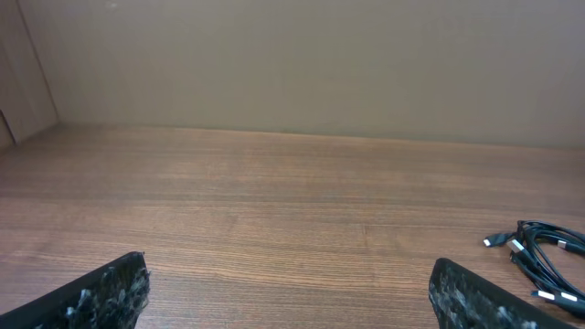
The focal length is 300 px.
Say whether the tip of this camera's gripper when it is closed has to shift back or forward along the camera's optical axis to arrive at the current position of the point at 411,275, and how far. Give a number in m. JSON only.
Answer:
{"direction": "forward", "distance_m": 0.216}

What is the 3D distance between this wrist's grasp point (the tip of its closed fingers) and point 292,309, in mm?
204

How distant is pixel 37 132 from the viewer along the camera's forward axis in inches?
23.61

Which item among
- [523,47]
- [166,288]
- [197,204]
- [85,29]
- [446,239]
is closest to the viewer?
[166,288]

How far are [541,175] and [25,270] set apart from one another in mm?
741

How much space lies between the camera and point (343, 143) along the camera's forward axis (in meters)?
0.599

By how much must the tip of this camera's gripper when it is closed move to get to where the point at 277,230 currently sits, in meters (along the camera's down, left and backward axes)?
(0.047, 0.018, -0.271)

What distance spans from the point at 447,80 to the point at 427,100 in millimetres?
49

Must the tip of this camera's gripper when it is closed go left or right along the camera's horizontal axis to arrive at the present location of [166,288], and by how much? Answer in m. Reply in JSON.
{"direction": "left", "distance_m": 0.122}

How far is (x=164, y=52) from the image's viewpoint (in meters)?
0.579

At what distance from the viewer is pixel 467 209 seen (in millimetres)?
414

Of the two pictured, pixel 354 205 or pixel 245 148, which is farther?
pixel 245 148

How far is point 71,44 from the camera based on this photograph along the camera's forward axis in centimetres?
58.3

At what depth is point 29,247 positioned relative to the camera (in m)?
0.329

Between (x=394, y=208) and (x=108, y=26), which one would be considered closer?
(x=394, y=208)

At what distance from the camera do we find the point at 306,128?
0.637m

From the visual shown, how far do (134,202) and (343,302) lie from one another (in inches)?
11.99

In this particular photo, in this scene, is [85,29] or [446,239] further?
[85,29]

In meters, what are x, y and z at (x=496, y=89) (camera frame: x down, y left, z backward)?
(-0.148, -0.397, -0.571)

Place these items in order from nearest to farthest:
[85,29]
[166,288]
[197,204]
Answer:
[166,288], [197,204], [85,29]

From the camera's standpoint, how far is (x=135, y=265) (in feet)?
0.291

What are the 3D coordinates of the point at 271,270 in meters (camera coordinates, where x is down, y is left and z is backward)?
(0.110, 0.022, -0.312)

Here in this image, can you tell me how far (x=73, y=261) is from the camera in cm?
31.3

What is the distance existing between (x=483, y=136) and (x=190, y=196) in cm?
59.2

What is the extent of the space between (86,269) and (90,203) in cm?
12.7

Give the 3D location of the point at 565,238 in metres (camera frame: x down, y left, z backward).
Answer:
(0.088, -0.326, -0.351)

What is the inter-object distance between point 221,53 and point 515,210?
0.557 m
